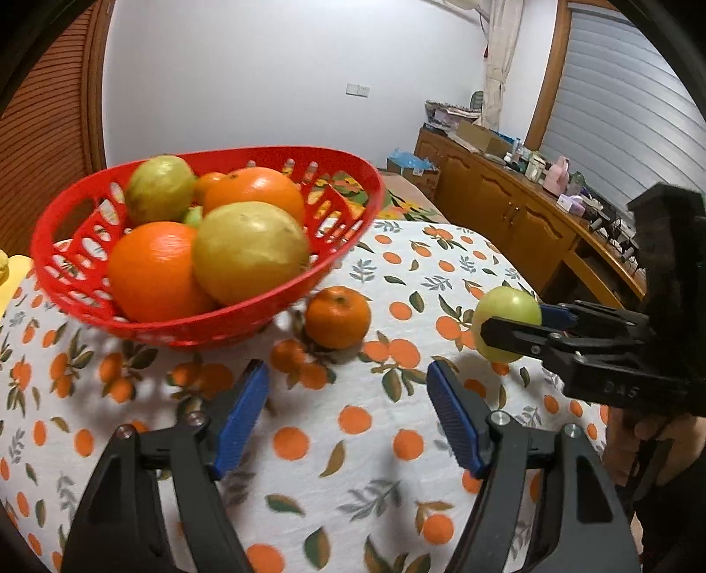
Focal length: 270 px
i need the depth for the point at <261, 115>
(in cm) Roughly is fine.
~157 centimeters
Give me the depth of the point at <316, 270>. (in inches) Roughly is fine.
~4 inches
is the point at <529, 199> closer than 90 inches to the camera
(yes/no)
yes
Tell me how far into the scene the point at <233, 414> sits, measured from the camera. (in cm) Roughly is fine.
~8 centimeters
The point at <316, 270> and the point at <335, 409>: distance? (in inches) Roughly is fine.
~4 inches
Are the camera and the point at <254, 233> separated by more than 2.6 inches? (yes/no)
yes
